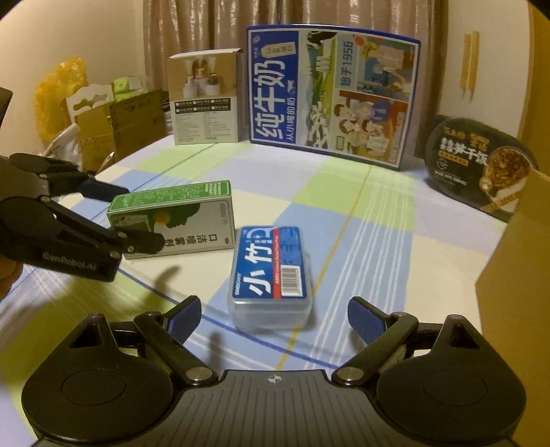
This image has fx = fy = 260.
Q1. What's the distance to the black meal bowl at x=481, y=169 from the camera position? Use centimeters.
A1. Looks like 28.0 centimeters.

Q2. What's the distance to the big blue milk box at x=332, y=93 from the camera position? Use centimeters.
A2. Looks like 35.2 centimeters.

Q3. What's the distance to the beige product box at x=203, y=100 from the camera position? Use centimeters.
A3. Looks like 41.1 centimeters.

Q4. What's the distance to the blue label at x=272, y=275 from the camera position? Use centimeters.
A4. Looks like 17.1 centimeters.

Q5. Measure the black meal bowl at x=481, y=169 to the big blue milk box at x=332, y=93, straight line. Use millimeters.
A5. That's roughly 261 millimeters.

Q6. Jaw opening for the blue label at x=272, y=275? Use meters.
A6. The blue label at x=272, y=275: about 0.048 meters.

